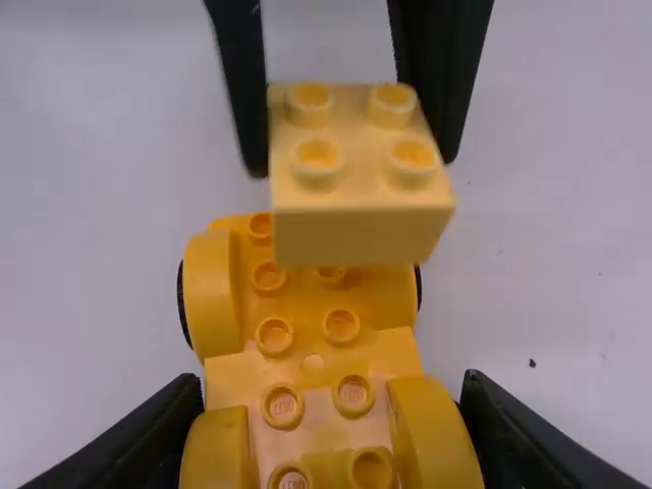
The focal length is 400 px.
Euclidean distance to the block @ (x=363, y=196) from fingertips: 5 cm
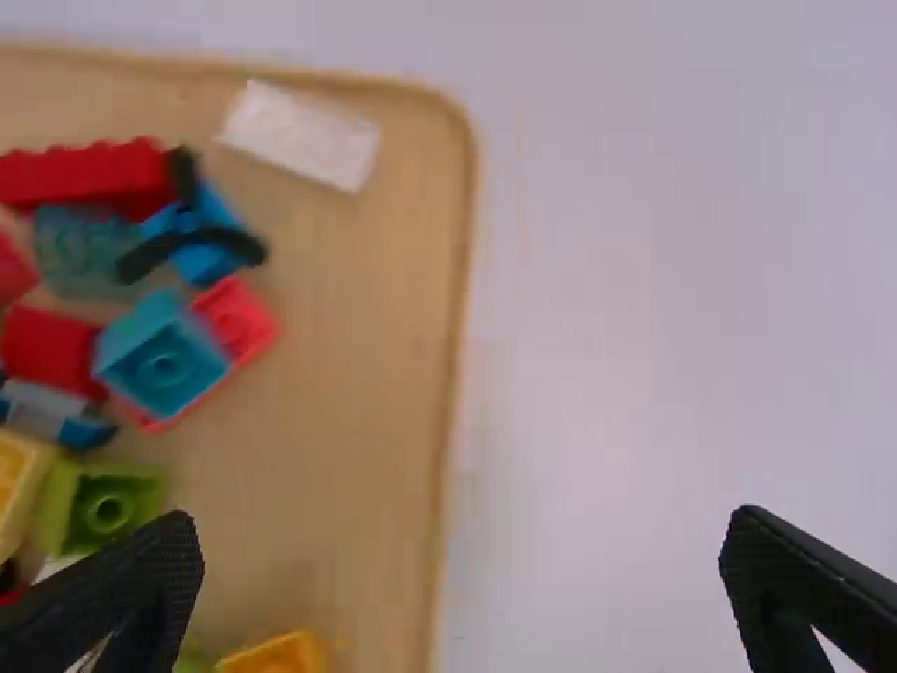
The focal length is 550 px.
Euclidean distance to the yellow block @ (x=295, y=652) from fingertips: 15 cm
